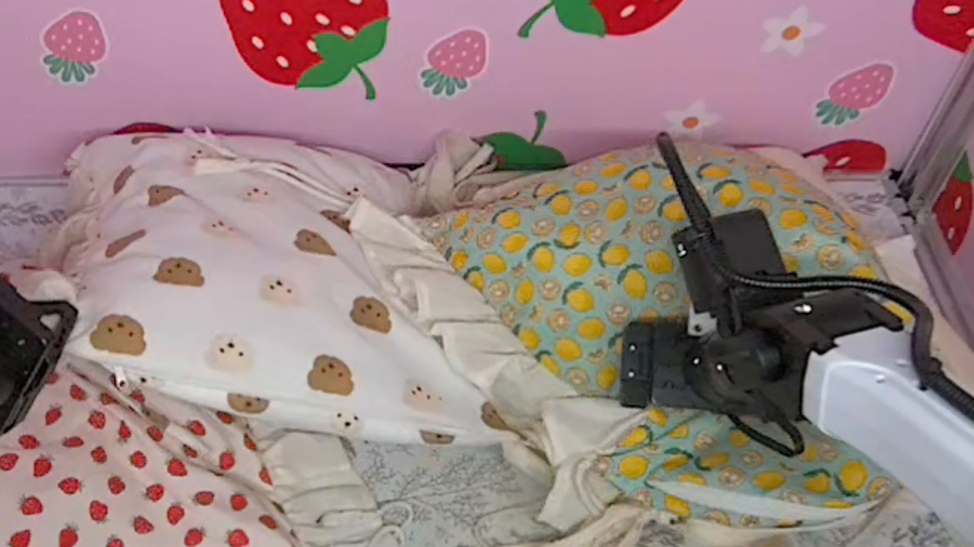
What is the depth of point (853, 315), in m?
0.66
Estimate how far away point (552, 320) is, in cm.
93.2
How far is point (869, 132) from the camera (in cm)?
123.0
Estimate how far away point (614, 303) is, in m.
0.91
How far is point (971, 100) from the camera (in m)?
1.15
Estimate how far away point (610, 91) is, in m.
1.20
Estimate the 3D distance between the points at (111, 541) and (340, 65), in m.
0.57
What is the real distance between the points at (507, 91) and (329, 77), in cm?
19.8
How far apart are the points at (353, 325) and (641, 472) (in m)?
0.26
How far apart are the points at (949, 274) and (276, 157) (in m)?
0.78
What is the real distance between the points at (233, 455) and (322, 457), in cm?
8.4
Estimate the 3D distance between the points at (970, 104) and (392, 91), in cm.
61.8
